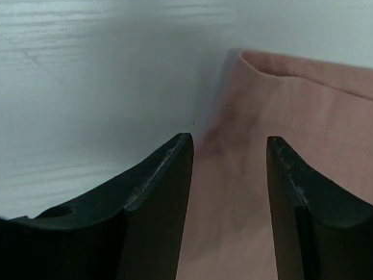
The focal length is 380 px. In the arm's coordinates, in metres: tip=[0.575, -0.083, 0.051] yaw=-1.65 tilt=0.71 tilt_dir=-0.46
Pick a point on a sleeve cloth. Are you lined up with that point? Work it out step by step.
Sleeve cloth: at (362, 123)
Going straight down, the gripper lands at: (222, 134)
Offset right in the image ≈ 0.065 m
Offset up in the image ≈ 0.001 m
Image right, in the arm's axes = (cos(yaw), sin(yaw)) = (cos(-1.65), sin(-1.65)) = (-0.079, -0.997)
Image up, in the arm's axes = (-sin(yaw), cos(yaw)) = (0.997, -0.079)
Move = offset right × image right + offset up × image up = 0.065 × (-0.079, -0.997) + 0.001 × (0.997, -0.079) = (-0.004, -0.065) m
Target = tip + move = (0.575, -0.083) + (-0.004, -0.065) = (0.571, -0.148) m
Distance to move = √((-0.004)² + (-0.065)²) = 0.065 m
Lined up (within 0.02 m)? 0.065 ≥ 0.02, so no
